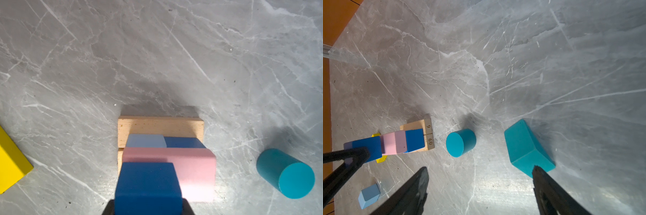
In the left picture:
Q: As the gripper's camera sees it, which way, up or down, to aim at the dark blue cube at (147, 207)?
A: up
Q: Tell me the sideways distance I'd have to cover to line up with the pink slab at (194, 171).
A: 31mm to the right
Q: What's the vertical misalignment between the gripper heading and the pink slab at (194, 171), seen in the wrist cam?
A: 2mm up
